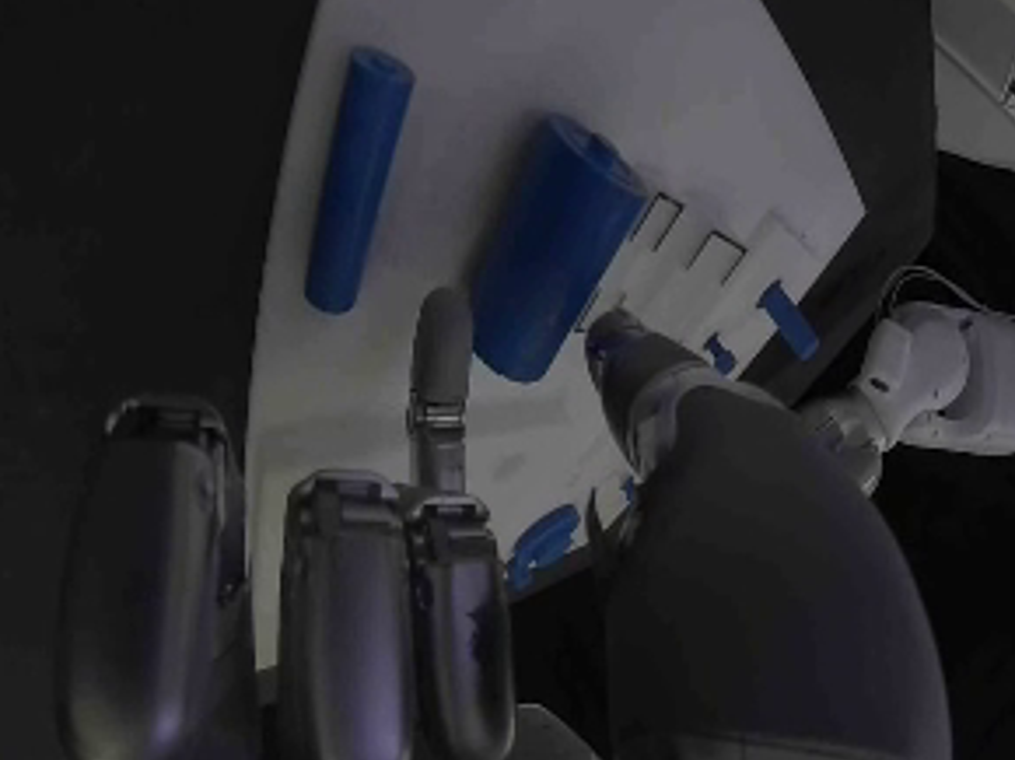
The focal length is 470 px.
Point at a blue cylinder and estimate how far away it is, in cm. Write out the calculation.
Position in the image: (572, 208)
Opposite edges: (498, 228), (601, 280)
Apparent size = sqrt((601 - 498)**2 + (280 - 228)**2) = 115 px
Physical size ~ 3.1 cm
Distance from the camera = focal length * physical size / apparent size = 470 * 3.1 / 115 = 12.7 cm
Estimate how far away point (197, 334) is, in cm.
11.8
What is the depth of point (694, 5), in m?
0.117
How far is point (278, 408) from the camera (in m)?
0.145
